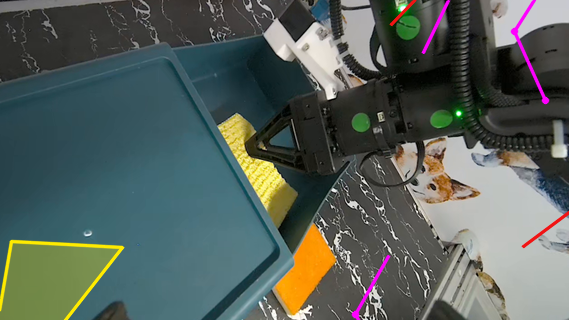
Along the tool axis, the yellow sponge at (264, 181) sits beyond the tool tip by 0.189m.
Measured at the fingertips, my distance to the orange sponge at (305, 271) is 0.388m.
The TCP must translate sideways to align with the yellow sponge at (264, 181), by 0.016m left.
